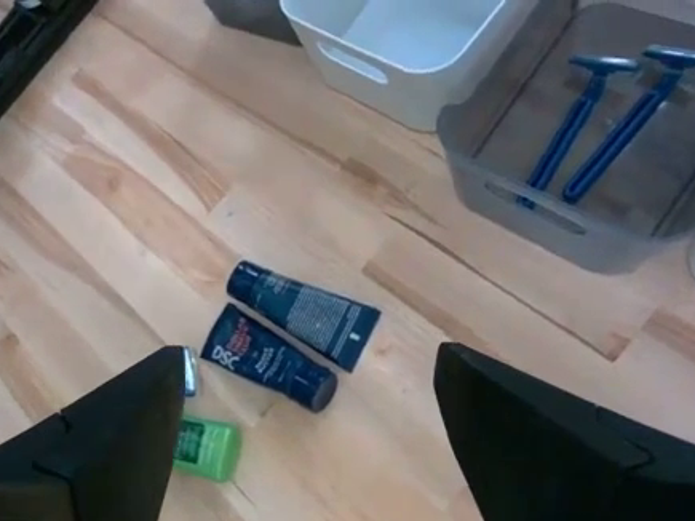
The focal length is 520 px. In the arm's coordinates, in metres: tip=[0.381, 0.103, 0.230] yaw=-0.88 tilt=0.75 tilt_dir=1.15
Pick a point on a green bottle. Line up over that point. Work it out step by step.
Green bottle: at (208, 441)
Where the gripper would land: (439, 421)
Error right in the picture: about -0.142 m
Error up in the picture: about -0.011 m
Picture right, in the arm's axes = (cos(yaw), sin(yaw)) = (cos(-0.88), sin(-0.88)) = (0.637, -0.771)
Picture up, in the arm's axes = (-sin(yaw), cos(yaw)) = (0.771, 0.637)
Move = error right * picture right + error up * picture up = -0.142 * (0.637, -0.771) + (-0.011) * (0.771, 0.637) = (-0.099, 0.102) m
Goal = tip + move = (0.381, 0.103) + (-0.099, 0.102) = (0.282, 0.205) m
Distance to move = sqrt((-0.099)^2 + 0.102^2) = 0.142 m
Lined up to begin with (within 0.02 m)? 0.142 >= 0.02, so no
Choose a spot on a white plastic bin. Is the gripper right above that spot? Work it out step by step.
White plastic bin: at (425, 37)
Where the gripper would land: (439, 421)
Error right in the picture: about 0.016 m (measured parallel to the ground, though from here the point appears left of the landing spot)
Error up in the picture: about 0.286 m
Picture right, in the arm's axes = (cos(yaw), sin(yaw)) = (cos(-0.88), sin(-0.88)) = (0.637, -0.771)
Picture up, in the arm's axes = (-sin(yaw), cos(yaw)) = (0.771, 0.637)
Move = error right * picture right + error up * picture up = 0.016 * (0.637, -0.771) + 0.286 * (0.771, 0.637) = (0.231, 0.170) m
Goal = tip + move = (0.381, 0.103) + (0.231, 0.170) = (0.612, 0.273) m
Distance to move = sqrt(0.231^2 + 0.170^2) = 0.287 m
Lined up (within 0.02 m)? 0.287 >= 0.02, so no
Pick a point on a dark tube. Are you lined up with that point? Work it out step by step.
Dark tube: at (323, 318)
Where the gripper would land: (439, 421)
Error right in the picture: about -0.067 m
Error up in the picture: about 0.067 m
Picture right, in the arm's axes = (cos(yaw), sin(yaw)) = (cos(-0.88), sin(-0.88)) = (0.637, -0.771)
Picture up, in the arm's axes = (-sin(yaw), cos(yaw)) = (0.771, 0.637)
Move = error right * picture right + error up * picture up = -0.067 * (0.637, -0.771) + 0.067 * (0.771, 0.637) = (0.009, 0.094) m
Goal = tip + move = (0.381, 0.103) + (0.009, 0.094) = (0.390, 0.197) m
Distance to move = sqrt(0.009^2 + 0.094^2) = 0.094 m
Lined up (within 0.02 m)? 0.094 >= 0.02, so no
